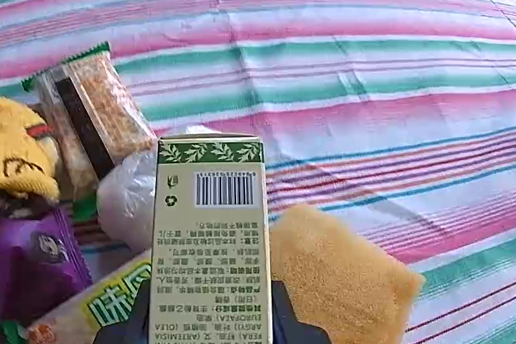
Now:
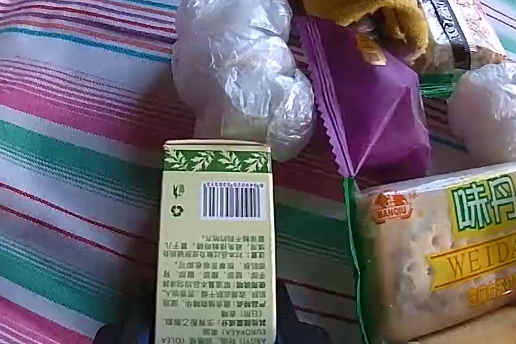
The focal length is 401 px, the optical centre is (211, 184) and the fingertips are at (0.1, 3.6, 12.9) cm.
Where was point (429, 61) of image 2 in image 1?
[74, 189]
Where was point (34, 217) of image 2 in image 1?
out of view
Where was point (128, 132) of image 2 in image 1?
out of view
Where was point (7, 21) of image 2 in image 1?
out of view
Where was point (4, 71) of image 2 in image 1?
out of view
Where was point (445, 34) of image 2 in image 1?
[87, 155]
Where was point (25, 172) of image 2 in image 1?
out of view
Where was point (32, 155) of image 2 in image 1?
out of view
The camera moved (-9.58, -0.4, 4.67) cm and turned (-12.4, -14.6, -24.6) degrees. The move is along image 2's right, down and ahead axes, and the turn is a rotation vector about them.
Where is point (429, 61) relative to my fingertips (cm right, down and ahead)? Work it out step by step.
In image 1: (74, 189)
Lens distortion: too large to triangulate
Depth ≈ 14.5 cm
Right of the camera ≈ 9.2 cm
Down from the camera ≈ -5.2 cm
From the fingertips = (right, down, depth) - fingertips = (9.2, -5.2, 14.5) - (0.1, 3.6, 12.9) = (9.1, -8.8, 1.6) cm
Between the fingers? no
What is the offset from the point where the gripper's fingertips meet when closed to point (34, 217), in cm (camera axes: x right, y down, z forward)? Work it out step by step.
In image 1: out of view, so can't triangulate
Depth ≈ 13.5 cm
Right of the camera ≈ -6.4 cm
Down from the camera ≈ 1.2 cm
From the fingertips = (right, down, depth) - fingertips = (-6.4, 1.2, 13.5) - (0.1, 3.6, 12.9) = (-6.5, -2.4, 0.6) cm
Between the fingers? no
